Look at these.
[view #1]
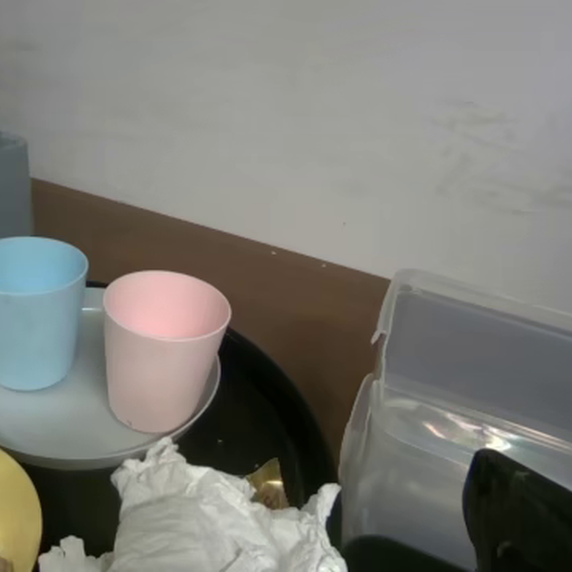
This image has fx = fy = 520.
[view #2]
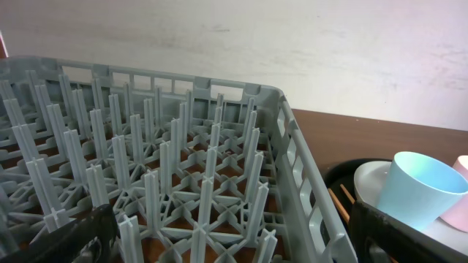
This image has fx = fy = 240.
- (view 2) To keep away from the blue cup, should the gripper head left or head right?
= left
